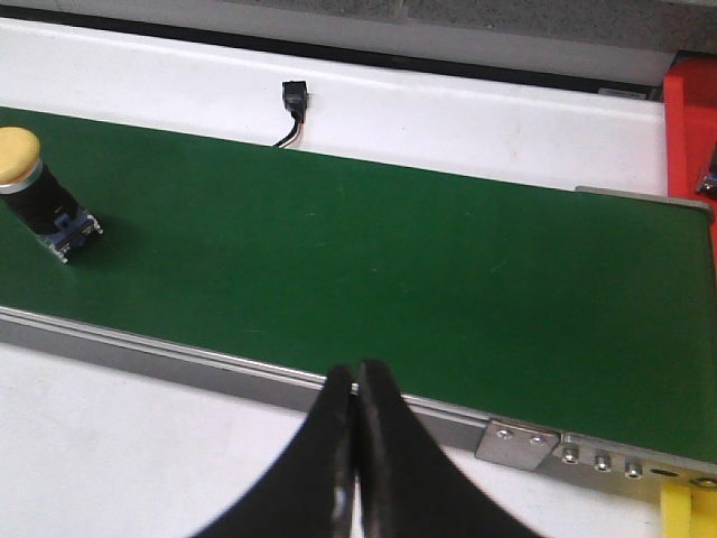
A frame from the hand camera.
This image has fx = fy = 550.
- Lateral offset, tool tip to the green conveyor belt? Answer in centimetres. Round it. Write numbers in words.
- right: ten centimetres
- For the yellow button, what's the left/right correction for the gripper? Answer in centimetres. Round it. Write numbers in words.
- left: seventeen centimetres
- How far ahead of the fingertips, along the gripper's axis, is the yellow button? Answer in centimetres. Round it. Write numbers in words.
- eighteen centimetres
